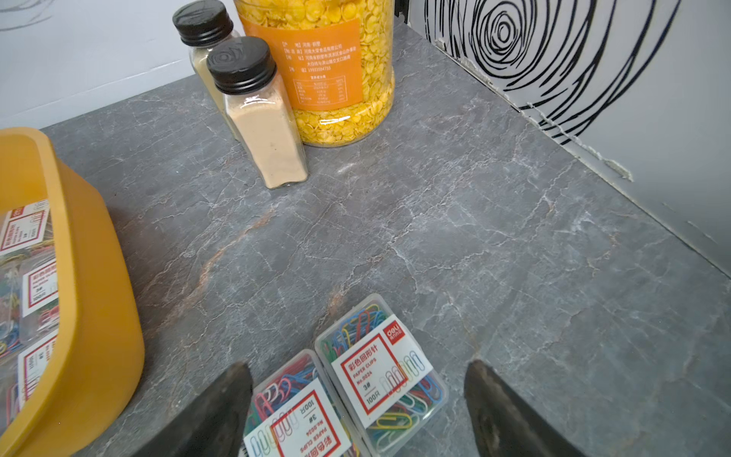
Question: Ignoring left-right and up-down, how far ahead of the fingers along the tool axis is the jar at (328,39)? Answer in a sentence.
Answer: In the pointing direction, the distance still to close between the jaws and the jar at (328,39) is 6.2 inches.

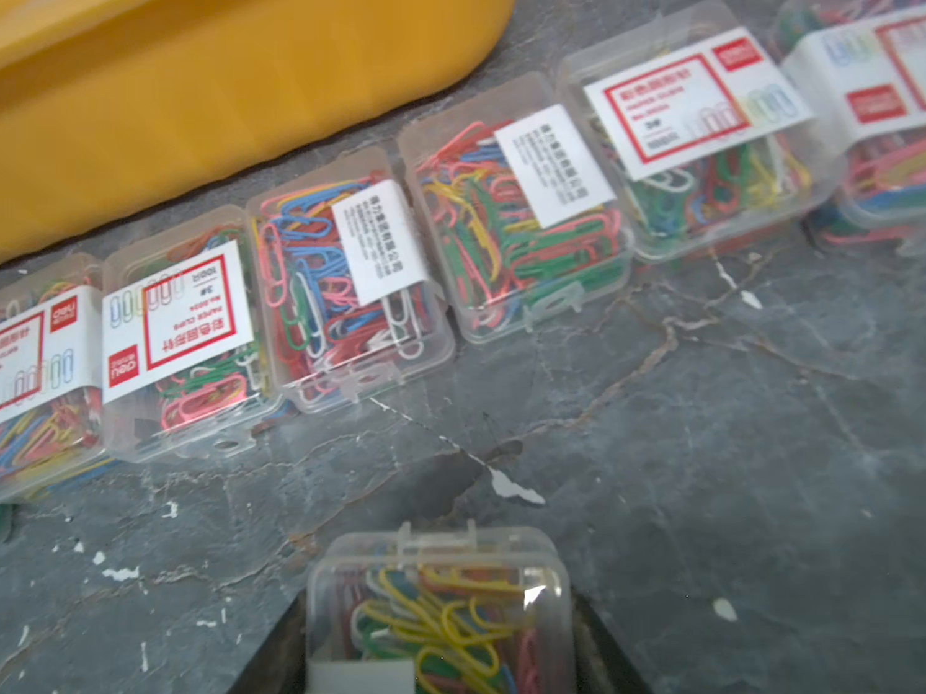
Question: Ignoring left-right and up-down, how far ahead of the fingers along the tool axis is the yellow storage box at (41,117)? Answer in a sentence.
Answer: In the pointing direction, the distance still to close between the jaws and the yellow storage box at (41,117) is 2.9 inches.

